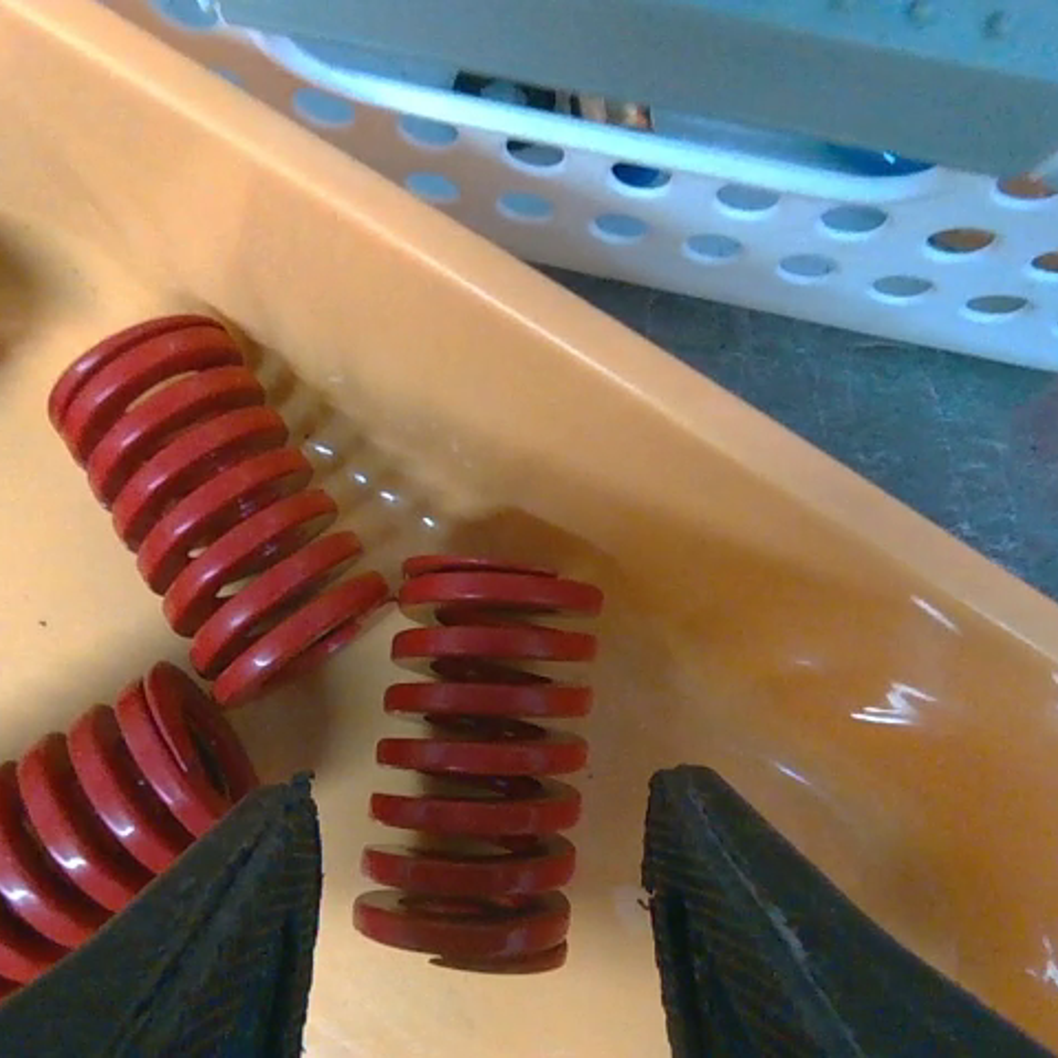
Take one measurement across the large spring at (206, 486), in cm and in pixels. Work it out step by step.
True size ≈ 5.3 cm
Opposite edges: (114, 336), (314, 663)
Size in pixels = √((314 − 114)² + (663 − 336)²) = 383 px
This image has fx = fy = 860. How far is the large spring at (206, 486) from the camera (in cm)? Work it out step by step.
Depth = focal length × true size / size in pixels = 860 × 5.3 / 383 = 11.9 cm
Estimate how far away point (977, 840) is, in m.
0.12
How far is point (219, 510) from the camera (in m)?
0.12
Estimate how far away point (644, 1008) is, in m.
0.13
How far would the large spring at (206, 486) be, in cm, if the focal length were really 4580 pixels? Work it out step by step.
Depth = focal length × true size / size in pixels = 4580 × 5.3 / 383 = 63.4 cm
